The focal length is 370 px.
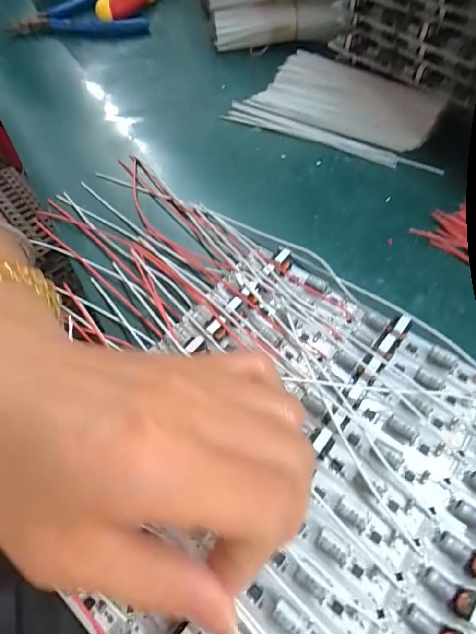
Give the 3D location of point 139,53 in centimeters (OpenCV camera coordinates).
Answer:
(-9.5, -25.4, 36.2)

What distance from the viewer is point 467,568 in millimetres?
150

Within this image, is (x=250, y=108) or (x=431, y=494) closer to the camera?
(x=431, y=494)

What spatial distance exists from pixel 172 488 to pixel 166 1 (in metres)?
0.473

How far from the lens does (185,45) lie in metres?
0.350

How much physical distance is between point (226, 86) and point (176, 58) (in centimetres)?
7.4

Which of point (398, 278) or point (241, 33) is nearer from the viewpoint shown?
point (398, 278)

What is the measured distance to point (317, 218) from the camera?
0.818 ft

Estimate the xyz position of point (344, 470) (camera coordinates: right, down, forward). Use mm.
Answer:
(48, 69, 169)

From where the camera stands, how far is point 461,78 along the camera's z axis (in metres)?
0.278

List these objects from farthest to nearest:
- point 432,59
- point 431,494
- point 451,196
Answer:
point 432,59 > point 451,196 > point 431,494

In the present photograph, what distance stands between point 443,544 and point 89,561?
5.30 inches

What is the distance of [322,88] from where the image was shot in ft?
1.015

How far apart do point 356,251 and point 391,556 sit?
0.161m

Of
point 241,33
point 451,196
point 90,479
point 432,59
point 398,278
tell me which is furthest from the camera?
point 241,33

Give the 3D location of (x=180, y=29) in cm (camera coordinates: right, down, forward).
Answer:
(-5.4, -27.0, 35.3)

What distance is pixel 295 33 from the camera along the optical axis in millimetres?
342

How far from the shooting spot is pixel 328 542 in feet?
0.489

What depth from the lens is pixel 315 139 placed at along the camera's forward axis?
28.9 centimetres

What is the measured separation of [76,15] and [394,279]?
16.70 inches

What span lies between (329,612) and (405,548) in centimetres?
4.0

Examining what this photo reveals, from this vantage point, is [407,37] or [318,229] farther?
[407,37]

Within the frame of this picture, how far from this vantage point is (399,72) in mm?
305
